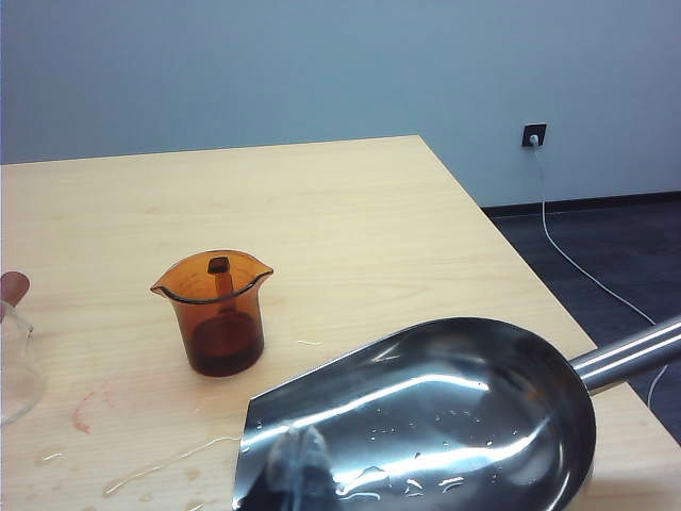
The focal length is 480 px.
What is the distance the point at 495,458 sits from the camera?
8.75 inches

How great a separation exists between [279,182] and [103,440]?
0.366 m

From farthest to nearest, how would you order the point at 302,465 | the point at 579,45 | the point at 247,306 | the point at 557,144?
the point at 557,144 → the point at 579,45 → the point at 247,306 → the point at 302,465

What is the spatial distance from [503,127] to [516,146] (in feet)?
0.349

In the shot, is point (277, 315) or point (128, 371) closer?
point (128, 371)

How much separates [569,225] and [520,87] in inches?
24.32

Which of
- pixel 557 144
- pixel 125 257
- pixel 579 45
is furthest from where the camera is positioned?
pixel 557 144

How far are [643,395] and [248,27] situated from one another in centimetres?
155.4

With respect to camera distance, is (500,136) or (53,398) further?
(500,136)

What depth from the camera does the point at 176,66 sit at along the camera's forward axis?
156.7 cm

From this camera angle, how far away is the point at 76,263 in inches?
16.96

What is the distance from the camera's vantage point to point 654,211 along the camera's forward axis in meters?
2.121

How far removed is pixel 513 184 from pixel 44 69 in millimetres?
1749

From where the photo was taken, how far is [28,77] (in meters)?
1.527

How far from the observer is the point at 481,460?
0.732ft

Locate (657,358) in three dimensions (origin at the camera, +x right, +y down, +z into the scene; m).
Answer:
(0.146, 0.049, 0.228)

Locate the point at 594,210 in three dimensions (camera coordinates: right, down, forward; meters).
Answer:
(1.092, -0.193, 2.145)

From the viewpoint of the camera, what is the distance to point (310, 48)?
160.3cm

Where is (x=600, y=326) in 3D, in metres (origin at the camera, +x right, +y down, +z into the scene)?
(0.775, 0.220, 1.484)

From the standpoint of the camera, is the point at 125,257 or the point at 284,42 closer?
the point at 125,257

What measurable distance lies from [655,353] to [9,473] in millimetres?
330

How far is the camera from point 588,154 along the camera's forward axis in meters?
2.007

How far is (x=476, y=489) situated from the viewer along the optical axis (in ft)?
0.701
